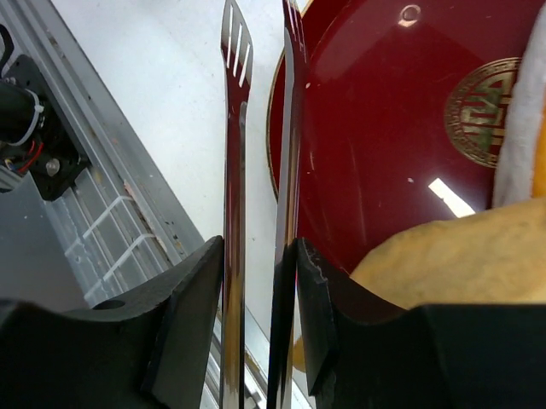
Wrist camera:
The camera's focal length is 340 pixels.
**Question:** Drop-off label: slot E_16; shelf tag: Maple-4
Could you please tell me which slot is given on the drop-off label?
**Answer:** Slot E_16

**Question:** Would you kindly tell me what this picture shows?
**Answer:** It shows a gripper with black fingers by a shiny fork, with a dark red plate and a yellowish object on a white surface nearby.

**Question:** would 0.15 meters of forward travel leave the gripper short of the plate at x=384, y=128
**Answer:** no

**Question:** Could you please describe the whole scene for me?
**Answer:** Two black gripper fingers reach in from the bottom of the view, next to a shiny metal fork standing out against a white surface. On the right is a glossy dark red plate with a gold emblem, partly covered by a yellowish object. On the left are a metal frame, a wire rack and a dark device with cables.

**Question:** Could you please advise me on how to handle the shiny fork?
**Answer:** Grip it firmly by the handle and keep the tines pointed away from people and delicate surfaces.

